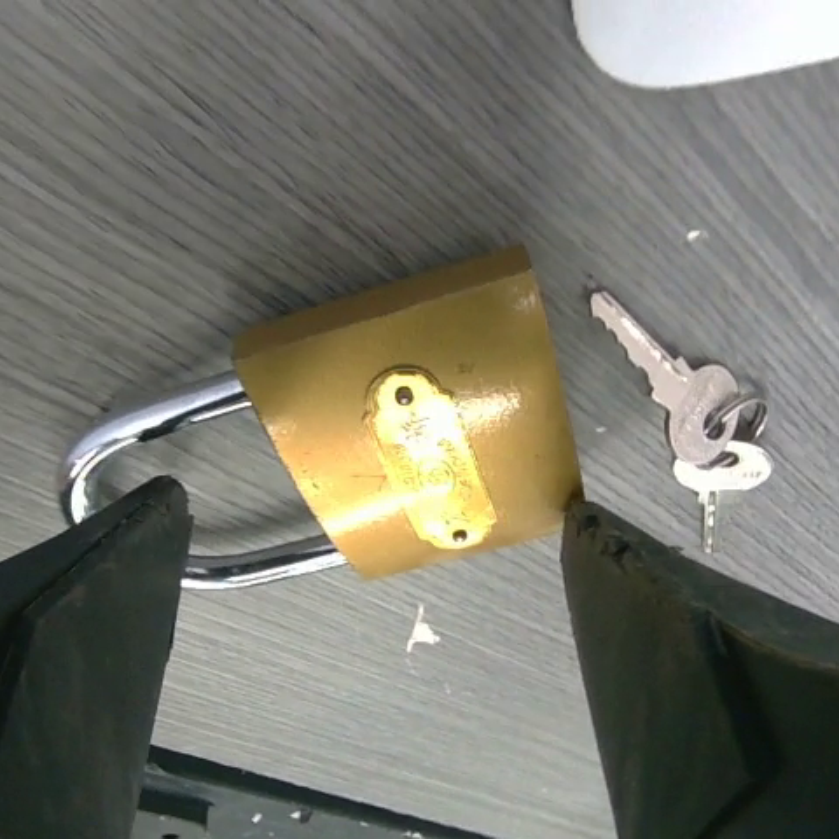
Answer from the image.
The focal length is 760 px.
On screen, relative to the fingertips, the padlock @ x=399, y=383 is higher.
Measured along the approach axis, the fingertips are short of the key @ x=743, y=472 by 1.6 cm.
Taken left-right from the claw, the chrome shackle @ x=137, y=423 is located 4.5 cm left.
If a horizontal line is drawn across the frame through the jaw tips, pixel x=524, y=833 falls below it.
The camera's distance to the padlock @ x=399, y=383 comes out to 12.2 cm.
